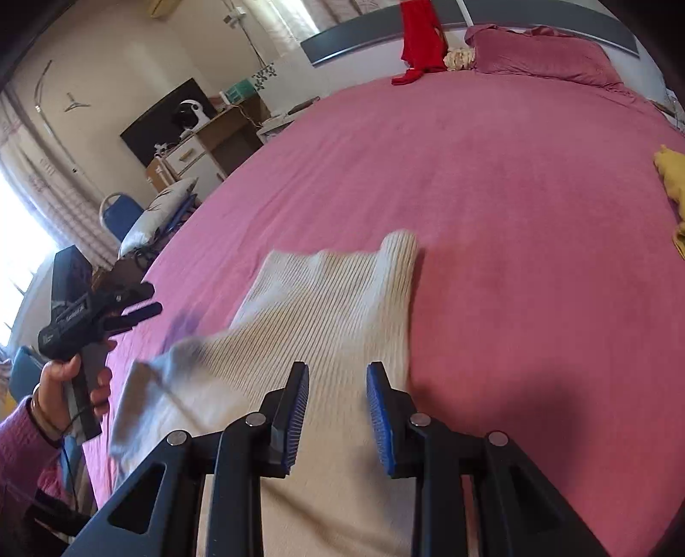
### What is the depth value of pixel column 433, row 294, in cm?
20.6 centimetres

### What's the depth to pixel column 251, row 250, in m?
0.376 metres

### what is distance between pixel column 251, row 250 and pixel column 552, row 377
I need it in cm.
38.9 centimetres

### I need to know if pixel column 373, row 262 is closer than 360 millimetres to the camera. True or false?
true

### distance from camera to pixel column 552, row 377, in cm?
12.3 centimetres

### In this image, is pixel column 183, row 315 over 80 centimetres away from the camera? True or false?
false

